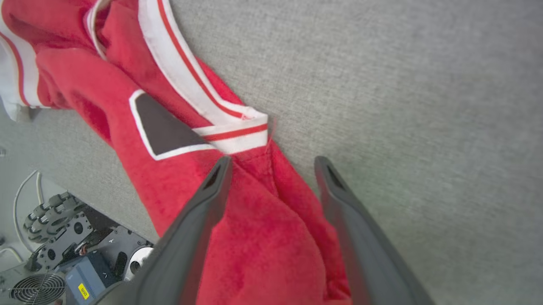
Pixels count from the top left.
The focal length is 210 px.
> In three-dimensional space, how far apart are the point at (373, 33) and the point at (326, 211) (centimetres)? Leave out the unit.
10.0
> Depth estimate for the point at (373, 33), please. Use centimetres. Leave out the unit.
11.3
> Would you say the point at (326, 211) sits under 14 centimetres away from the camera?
Yes
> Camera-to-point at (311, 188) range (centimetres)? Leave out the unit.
12.3
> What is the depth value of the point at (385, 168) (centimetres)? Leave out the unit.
11.4
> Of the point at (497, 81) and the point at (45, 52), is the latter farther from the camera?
Yes
